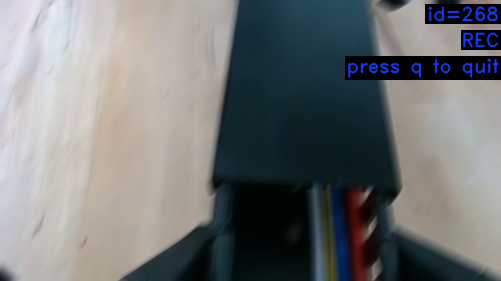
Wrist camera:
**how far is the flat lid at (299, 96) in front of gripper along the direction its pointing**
roughly 0.4 inches

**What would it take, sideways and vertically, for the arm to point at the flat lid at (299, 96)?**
left by 0.1 inches, then up by 1.8 inches

